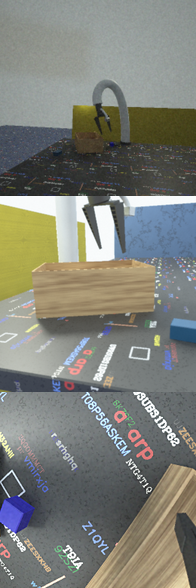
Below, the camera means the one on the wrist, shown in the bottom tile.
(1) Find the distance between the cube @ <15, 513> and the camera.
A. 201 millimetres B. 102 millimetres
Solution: A
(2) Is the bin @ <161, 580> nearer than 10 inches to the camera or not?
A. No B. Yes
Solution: B
